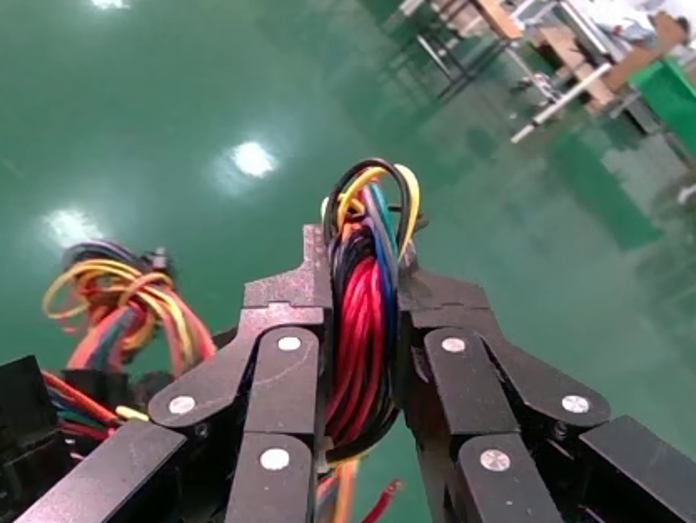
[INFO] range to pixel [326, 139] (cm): 252.4
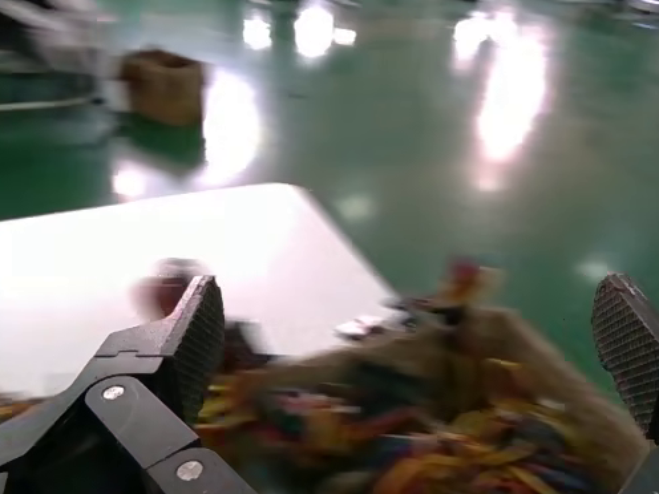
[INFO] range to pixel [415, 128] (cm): 295.2
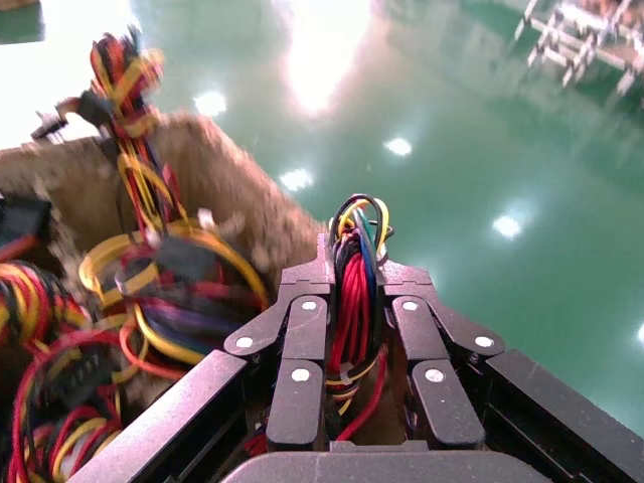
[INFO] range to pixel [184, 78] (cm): 202.9
